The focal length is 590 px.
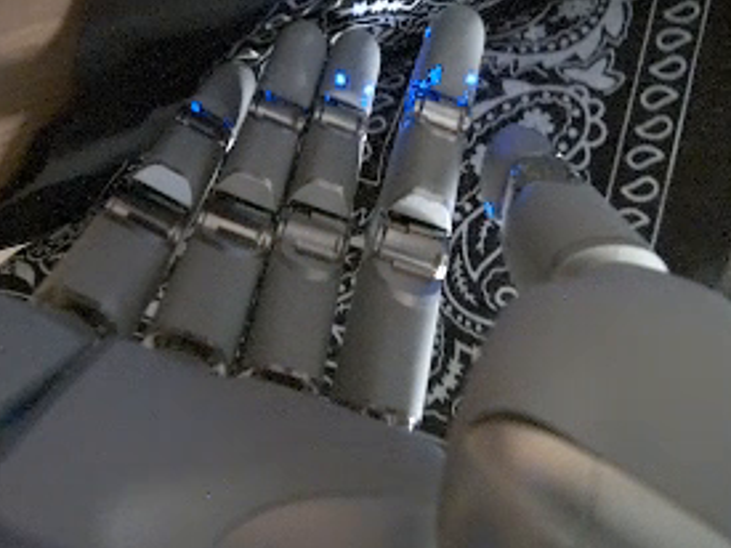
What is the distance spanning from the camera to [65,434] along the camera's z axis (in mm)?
62

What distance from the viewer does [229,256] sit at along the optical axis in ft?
0.34

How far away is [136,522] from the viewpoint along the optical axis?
0.192 feet

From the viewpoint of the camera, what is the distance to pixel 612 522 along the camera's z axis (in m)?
0.05

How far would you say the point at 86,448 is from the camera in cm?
6.1

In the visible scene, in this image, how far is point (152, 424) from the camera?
0.213ft
